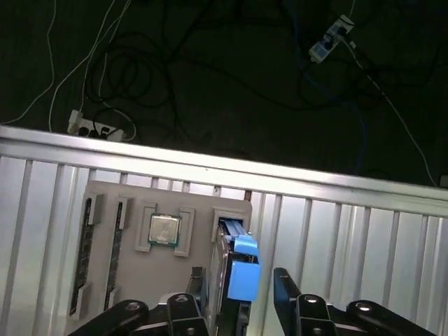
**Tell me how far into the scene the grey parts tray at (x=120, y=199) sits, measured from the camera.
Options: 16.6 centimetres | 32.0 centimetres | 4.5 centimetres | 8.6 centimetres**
32.0 centimetres

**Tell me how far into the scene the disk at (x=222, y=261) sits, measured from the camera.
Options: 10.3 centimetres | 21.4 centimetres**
21.4 centimetres

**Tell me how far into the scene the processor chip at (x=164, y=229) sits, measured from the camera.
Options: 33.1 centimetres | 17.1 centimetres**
33.1 centimetres

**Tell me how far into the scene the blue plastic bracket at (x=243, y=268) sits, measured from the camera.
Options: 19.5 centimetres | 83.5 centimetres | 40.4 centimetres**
19.5 centimetres

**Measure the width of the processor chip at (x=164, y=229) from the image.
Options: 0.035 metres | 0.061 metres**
0.035 metres

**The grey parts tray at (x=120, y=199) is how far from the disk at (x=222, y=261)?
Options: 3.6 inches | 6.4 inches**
6.4 inches

